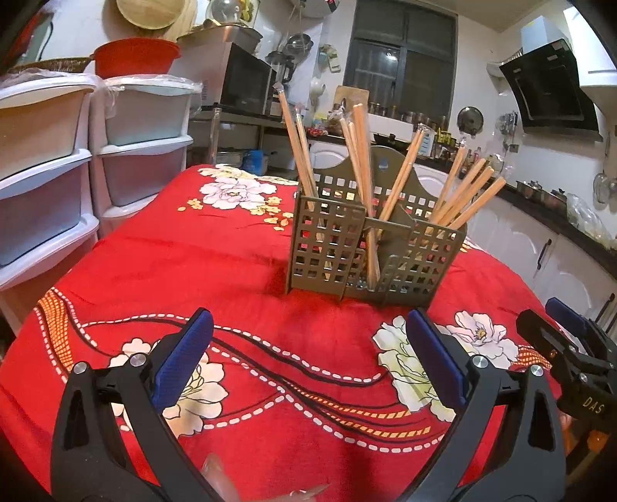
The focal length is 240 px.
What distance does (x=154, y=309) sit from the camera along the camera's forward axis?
18.4 cm

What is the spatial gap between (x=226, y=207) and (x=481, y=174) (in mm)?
405

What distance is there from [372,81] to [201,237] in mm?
2552

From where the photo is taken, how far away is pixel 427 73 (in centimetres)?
174.4

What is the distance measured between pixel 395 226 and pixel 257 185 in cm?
38.5

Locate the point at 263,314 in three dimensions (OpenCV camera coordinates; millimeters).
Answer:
(-41, 62, 211)

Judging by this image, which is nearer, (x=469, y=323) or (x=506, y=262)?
(x=469, y=323)

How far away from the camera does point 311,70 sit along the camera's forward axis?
169.0 centimetres

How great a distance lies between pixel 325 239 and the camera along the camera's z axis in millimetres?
226

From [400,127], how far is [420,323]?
7.790 feet

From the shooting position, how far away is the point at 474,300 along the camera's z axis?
0.272 metres

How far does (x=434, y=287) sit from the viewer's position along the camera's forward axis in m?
0.241

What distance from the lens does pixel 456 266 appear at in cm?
34.2

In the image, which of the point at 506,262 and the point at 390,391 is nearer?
the point at 390,391

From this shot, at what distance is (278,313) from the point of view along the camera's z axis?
8.53 inches

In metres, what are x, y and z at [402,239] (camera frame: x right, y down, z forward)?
(0.092, -0.007, 0.219)

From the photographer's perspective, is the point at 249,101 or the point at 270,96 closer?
the point at 249,101

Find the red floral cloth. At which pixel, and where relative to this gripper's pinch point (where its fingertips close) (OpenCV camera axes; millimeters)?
(216, 263), offset (-106, -16, 133)
